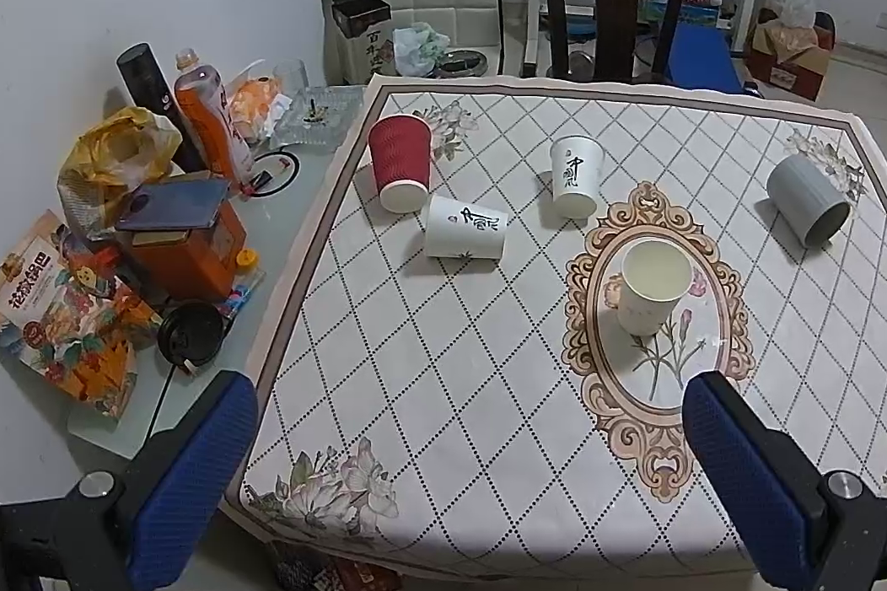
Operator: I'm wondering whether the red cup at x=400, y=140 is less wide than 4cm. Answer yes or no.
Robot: No.
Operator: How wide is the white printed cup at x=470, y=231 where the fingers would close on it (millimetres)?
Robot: 60mm.
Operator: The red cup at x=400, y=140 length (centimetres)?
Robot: 13cm.
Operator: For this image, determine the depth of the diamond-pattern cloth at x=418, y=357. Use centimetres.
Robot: 51cm.
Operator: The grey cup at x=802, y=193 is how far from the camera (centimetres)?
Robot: 54cm.
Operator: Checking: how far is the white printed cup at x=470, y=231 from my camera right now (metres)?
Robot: 0.55m.
